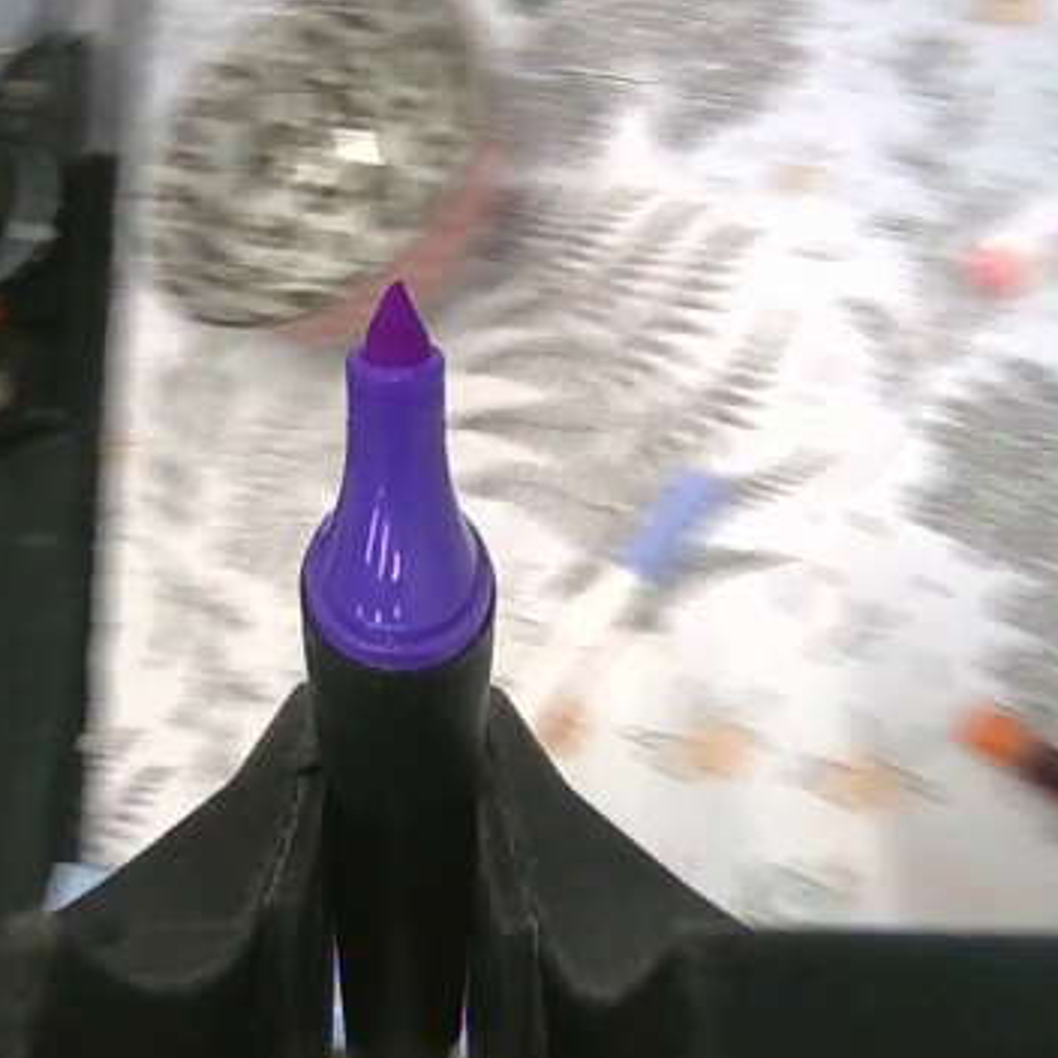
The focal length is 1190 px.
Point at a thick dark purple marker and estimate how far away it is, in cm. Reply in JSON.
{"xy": [401, 593], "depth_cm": 9.4}
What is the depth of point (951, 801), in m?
0.251
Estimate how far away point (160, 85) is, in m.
0.478
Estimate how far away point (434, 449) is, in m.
0.092
